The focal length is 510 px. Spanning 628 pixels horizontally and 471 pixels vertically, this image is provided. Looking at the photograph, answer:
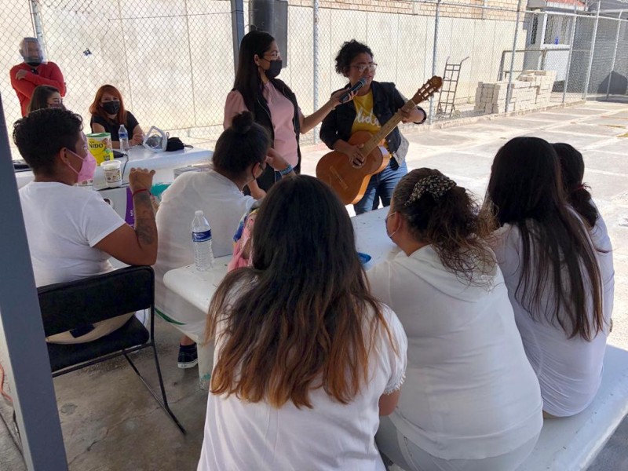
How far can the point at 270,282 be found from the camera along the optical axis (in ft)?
3.36

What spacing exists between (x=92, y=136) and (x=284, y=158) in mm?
1296

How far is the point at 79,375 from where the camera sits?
259 centimetres

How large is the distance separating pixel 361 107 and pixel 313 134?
581cm

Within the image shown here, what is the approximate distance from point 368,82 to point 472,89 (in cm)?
1285

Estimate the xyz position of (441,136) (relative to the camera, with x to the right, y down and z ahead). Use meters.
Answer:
(2.58, -2.01, 10.38)

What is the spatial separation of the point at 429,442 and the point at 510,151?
36.2 inches

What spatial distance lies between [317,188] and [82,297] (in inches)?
43.1

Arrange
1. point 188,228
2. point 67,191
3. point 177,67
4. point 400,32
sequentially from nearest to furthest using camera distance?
point 67,191 → point 188,228 → point 177,67 → point 400,32

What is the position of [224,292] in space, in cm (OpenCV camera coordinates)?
(-20, 13, 113)

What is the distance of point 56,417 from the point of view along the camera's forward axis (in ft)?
5.09

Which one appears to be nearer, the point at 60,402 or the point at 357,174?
the point at 60,402

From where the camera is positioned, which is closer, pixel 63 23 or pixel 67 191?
pixel 67 191

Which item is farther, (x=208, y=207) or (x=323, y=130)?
(x=323, y=130)

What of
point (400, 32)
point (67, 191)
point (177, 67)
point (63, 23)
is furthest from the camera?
point (400, 32)

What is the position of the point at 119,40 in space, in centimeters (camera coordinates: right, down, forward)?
(-304, -305, 802)

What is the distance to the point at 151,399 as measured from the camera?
2418 millimetres

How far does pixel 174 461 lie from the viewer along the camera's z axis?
2.04m

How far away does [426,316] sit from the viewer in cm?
128

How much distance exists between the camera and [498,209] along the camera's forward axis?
1.63 m

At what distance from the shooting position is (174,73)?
8.78 meters

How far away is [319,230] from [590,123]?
42.0ft

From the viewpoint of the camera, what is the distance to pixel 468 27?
13.9m
